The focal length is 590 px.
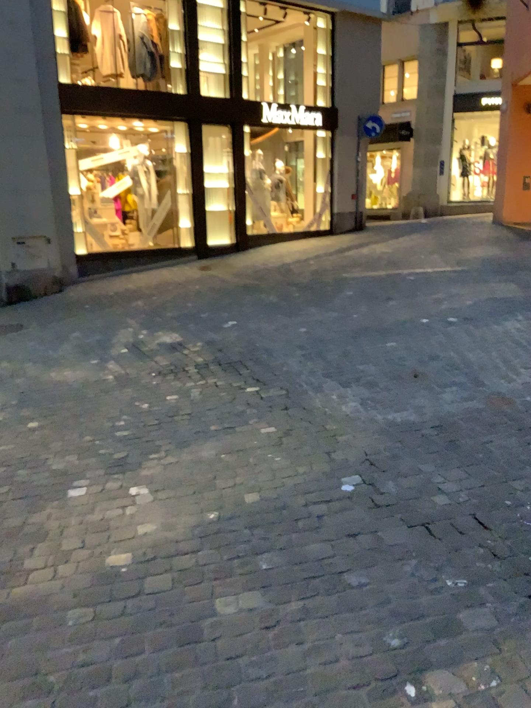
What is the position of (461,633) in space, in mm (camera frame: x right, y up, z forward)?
(602, -875, 1795)

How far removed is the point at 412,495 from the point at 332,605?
2.70ft

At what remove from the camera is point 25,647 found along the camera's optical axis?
190cm

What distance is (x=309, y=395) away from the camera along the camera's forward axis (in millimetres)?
4141

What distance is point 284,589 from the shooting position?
208 cm

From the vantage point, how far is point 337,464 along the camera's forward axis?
3041 mm

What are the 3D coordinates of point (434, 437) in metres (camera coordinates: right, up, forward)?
(0.94, -0.50, 3.24)

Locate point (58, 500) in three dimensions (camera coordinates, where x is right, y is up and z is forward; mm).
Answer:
(-1024, -766, 2924)

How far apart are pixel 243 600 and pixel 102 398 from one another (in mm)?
2839

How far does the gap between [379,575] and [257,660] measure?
21.9 inches

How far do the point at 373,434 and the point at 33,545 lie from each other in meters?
1.86

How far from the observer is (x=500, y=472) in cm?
277

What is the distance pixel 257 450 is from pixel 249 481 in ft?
1.26

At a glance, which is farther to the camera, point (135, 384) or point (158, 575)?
point (135, 384)

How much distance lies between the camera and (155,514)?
2.69 meters

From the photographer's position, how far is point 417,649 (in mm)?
1748

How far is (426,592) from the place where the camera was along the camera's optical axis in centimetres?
199

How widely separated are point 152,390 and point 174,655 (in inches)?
117

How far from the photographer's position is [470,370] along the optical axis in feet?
13.9
